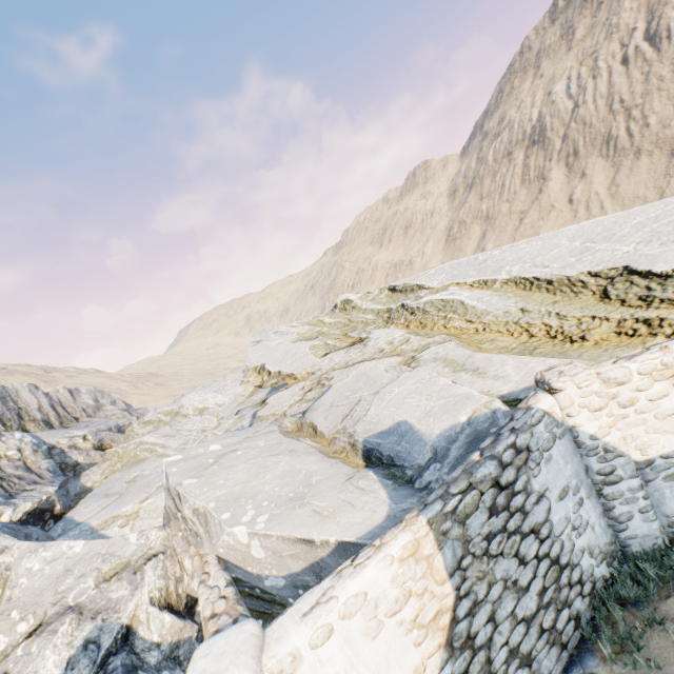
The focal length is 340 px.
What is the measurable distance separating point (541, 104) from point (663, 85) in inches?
772

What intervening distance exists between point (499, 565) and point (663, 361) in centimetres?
393

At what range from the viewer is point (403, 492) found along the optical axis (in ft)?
17.9

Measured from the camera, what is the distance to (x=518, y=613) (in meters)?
4.40

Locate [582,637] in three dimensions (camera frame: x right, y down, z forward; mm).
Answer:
(3495, 4273, 4789)

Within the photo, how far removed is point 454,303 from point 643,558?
7.58 meters

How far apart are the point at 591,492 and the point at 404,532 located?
11.7 ft

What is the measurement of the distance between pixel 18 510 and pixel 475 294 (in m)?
15.0

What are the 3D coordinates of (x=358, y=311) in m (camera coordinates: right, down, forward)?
(0.96, -1.14, 14.95)

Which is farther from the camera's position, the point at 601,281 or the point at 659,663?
the point at 601,281

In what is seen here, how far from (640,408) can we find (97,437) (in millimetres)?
21176

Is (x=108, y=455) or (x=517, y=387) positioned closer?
(x=517, y=387)

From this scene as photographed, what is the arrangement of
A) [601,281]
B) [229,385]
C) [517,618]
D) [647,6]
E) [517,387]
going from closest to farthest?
[517,618] < [517,387] < [601,281] < [229,385] < [647,6]

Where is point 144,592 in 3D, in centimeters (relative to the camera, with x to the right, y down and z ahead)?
(-318, 422, 557)

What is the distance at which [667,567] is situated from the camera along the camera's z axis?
5031 millimetres

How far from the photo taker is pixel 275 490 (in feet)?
19.6

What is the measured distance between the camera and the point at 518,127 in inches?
2119

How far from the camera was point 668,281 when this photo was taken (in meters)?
8.01

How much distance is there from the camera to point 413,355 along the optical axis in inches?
395

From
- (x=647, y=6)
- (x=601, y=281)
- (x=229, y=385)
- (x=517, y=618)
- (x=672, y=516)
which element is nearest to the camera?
(x=517, y=618)

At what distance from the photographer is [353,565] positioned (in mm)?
3789

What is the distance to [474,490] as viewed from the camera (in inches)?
174

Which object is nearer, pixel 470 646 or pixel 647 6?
pixel 470 646
